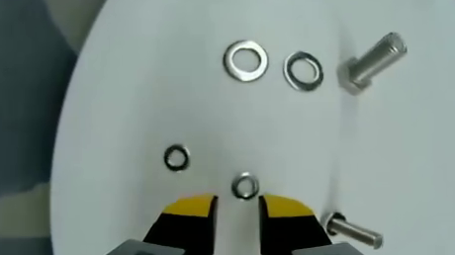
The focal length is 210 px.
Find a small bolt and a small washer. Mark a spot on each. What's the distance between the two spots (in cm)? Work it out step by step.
Small bolt: pixel (352, 231), depth: about 9.7 cm
Small washer: pixel (245, 185), depth: about 13.9 cm
Difference in the image plane: about 7.0 cm
Depth difference = 13.9 - 9.7 = 4.2 cm
Distance = sqrt(difference in the image plane^2 + depth difference^2) = sqrt(7.0^2 + 4.2^2) = 8.2 cm
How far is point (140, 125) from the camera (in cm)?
14.7
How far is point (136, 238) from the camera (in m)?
0.123
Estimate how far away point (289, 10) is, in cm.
18.4
